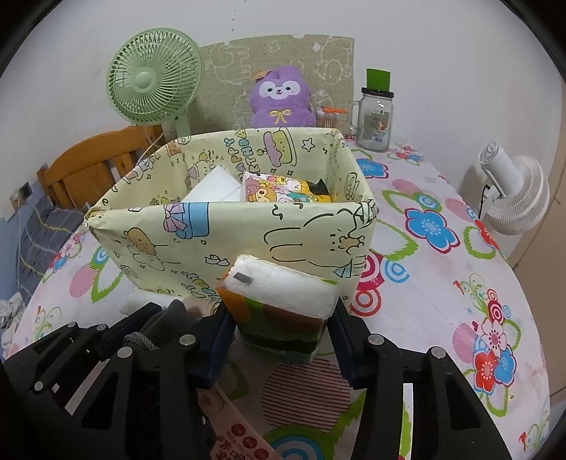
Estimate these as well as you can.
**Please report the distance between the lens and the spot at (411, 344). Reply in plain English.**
Roughly 133 mm.

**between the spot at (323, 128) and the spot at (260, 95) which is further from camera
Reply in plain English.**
I'd go with the spot at (260, 95).

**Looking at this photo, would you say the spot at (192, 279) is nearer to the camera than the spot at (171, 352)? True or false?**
false

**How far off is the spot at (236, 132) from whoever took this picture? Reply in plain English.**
214 mm or so.

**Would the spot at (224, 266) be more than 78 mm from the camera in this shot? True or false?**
true

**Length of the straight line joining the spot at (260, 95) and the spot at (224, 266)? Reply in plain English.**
roughly 442 mm

